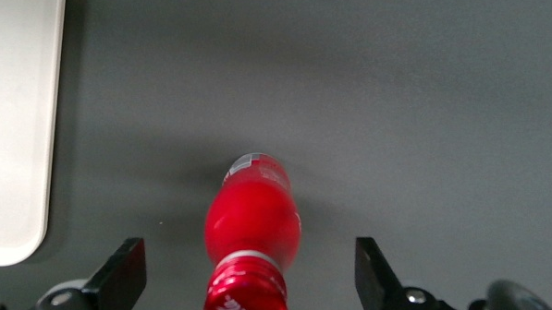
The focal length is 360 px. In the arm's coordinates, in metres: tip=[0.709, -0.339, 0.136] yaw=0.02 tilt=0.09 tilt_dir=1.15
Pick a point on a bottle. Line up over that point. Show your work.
Bottle: pixel (251, 218)
Where the gripper would land: (246, 243)
Error right in the picture ~ 0.002 m
Error up in the picture ~ 0.010 m
Picture right, in the arm's axes = (cos(yaw), sin(yaw)) = (cos(0.02), sin(0.02)) = (1.000, 0.020)
Picture up, in the arm's axes = (-sin(yaw), cos(yaw)) = (-0.020, 1.000)
Move = error right * picture right + error up * picture up = 0.002 * (1.000, 0.020) + 0.010 * (-0.020, 1.000) = (0.002, 0.010) m
Goal = tip + move = (0.709, -0.339) + (0.002, 0.010) = (0.711, -0.329) m
Length of the move = sqrt(0.002**2 + 0.010**2) = 0.010 m
Lined up already (within 0.02 m)? 0.010 < 0.02, so yes
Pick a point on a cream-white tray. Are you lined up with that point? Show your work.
Cream-white tray: pixel (6, 84)
Where the gripper would land: (246, 243)
Error right in the picture ~ -0.190 m
Error up in the picture ~ 0.080 m
Picture right, in the arm's axes = (cos(yaw), sin(yaw)) = (cos(0.02), sin(0.02)) = (1.000, 0.020)
Picture up, in the arm's axes = (-sin(yaw), cos(yaw)) = (-0.020, 1.000)
Move = error right * picture right + error up * picture up = -0.190 * (1.000, 0.020) + 0.080 * (-0.020, 1.000) = (-0.192, 0.076) m
Goal = tip + move = (0.709, -0.339) + (-0.192, 0.076) = (0.517, -0.263) m
Length of the move = sqrt((-0.192)**2 + 0.076**2) = 0.206 m
Lined up (within 0.02 m)? 0.206 >= 0.02, so no
